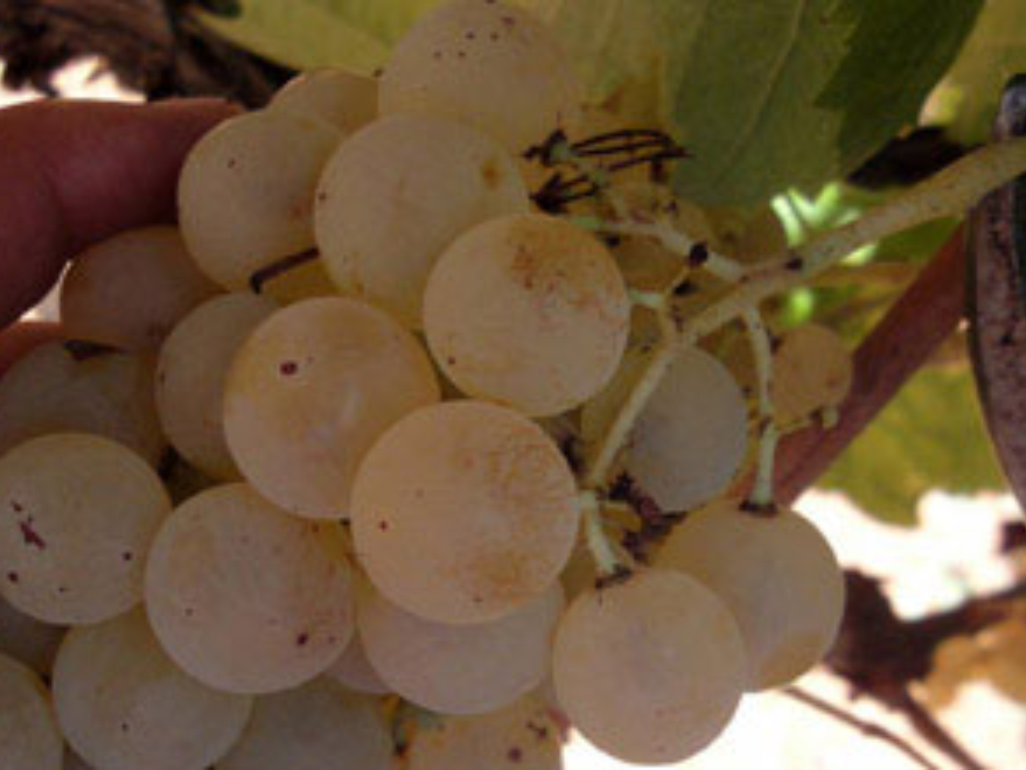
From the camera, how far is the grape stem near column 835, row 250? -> About 20.1 cm.
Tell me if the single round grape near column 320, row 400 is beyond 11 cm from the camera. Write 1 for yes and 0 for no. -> 1
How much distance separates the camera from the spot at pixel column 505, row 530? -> I'd say 18.7 cm.
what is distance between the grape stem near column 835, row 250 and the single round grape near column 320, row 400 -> approx 4.8 cm
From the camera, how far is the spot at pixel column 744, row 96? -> The depth is 22.5 cm.
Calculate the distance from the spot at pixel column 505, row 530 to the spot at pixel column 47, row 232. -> It's about 8.1 cm.
